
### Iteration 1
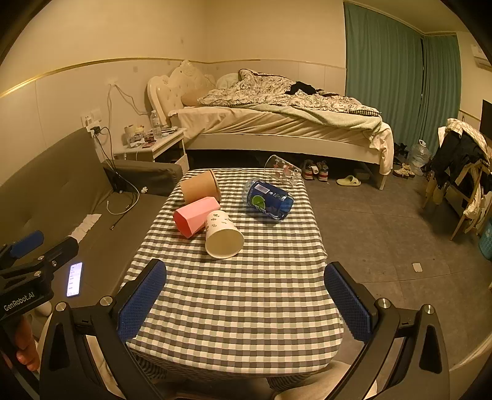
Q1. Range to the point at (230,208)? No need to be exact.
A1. 48 centimetres.

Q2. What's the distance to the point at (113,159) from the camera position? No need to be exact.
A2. 94 centimetres.

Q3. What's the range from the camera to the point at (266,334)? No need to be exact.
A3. 24 centimetres.

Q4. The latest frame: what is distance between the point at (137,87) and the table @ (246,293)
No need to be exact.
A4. 167 centimetres.


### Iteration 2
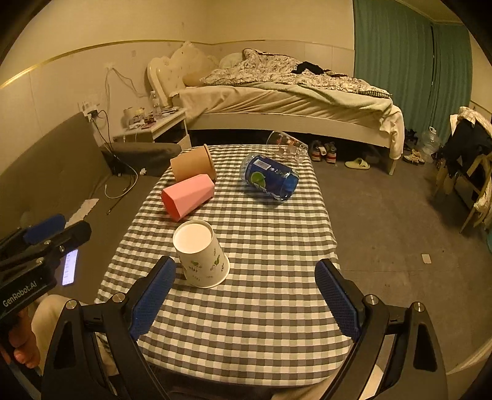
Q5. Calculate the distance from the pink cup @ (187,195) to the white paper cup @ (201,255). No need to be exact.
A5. 15 centimetres.

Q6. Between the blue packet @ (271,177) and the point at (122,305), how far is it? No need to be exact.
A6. 32 centimetres.

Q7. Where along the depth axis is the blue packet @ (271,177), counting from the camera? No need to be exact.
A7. 35 centimetres.

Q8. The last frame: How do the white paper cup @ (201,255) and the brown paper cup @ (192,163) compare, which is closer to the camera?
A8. The white paper cup.


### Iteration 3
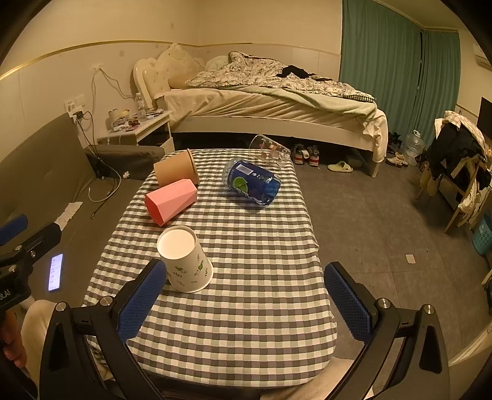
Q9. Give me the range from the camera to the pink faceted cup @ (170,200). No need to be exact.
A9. 32 centimetres.

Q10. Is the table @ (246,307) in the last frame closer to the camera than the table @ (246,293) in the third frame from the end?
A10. Yes.

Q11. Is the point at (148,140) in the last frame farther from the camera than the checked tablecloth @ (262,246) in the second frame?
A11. Yes.

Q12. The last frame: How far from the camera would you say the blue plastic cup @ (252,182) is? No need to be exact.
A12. 36 centimetres.

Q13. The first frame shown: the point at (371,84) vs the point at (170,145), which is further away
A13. The point at (371,84).

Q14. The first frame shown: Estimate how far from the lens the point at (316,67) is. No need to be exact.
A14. 207 centimetres.

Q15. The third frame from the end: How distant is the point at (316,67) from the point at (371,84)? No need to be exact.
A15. 94 centimetres.

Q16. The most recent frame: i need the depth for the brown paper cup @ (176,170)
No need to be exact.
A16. 38 centimetres.

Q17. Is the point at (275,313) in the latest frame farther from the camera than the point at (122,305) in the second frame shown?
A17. Yes.

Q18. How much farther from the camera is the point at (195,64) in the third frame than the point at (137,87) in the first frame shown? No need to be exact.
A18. 79 centimetres.

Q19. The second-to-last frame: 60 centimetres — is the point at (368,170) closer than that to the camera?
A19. No.

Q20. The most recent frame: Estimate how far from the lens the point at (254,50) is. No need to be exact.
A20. 201 centimetres.

